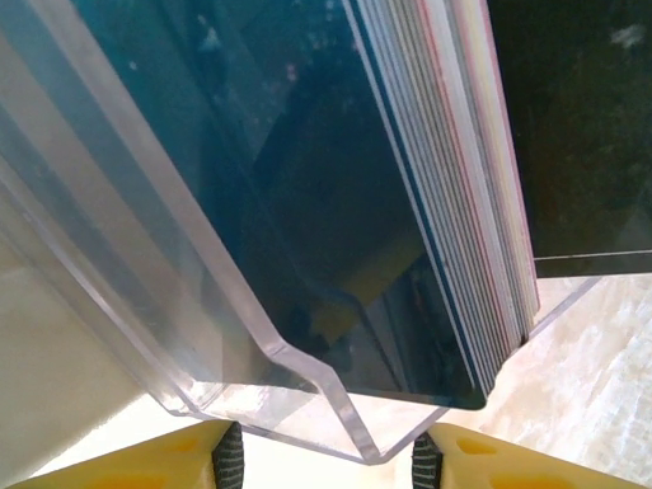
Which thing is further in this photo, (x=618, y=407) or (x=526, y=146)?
(x=618, y=407)

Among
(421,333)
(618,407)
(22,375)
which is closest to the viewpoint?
(421,333)

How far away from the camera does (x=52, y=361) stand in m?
0.087

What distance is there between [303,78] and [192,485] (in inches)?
2.06

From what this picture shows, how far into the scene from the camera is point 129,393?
97 mm

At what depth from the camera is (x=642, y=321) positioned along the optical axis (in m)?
0.284

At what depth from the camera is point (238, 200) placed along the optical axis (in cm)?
6.1

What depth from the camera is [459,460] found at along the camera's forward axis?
7.1cm

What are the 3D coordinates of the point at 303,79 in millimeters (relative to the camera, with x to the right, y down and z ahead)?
(-2, -16, 48)

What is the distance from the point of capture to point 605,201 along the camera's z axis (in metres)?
0.069

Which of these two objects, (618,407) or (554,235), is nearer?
(554,235)

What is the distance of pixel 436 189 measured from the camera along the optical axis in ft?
0.169

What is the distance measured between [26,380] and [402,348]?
65 mm

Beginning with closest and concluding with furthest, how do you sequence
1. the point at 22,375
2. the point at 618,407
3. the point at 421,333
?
the point at 421,333
the point at 22,375
the point at 618,407

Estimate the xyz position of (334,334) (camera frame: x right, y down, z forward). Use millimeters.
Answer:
(1, 12, 68)

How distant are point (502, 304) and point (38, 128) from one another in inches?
2.74

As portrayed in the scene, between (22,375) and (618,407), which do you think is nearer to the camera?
(22,375)

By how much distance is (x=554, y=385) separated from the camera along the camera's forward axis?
225mm

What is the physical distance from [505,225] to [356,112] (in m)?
0.026

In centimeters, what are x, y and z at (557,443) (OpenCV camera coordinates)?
(11.6, 10.0, 24.5)

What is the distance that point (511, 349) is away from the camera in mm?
69

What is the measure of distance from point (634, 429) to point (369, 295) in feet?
1.159

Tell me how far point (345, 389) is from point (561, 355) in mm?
182
